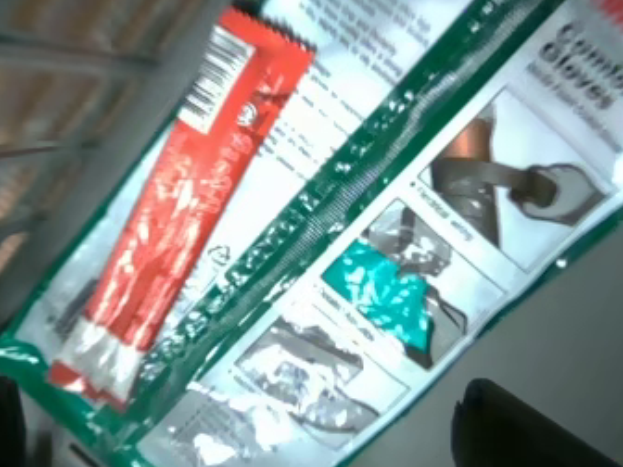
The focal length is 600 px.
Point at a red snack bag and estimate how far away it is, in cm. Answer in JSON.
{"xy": [256, 62], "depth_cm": 19.4}
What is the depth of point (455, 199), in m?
0.193
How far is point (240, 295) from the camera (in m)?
0.217
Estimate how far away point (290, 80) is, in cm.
19.6
